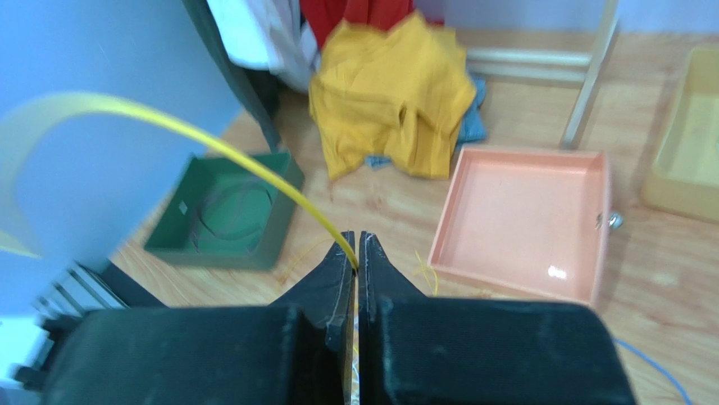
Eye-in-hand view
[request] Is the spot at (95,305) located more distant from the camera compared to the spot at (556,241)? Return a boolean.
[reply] true
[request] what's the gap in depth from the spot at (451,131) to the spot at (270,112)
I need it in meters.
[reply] ~0.211 m
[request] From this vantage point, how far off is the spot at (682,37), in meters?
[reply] ~0.530 m
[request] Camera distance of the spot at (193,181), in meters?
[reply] ~0.623 m
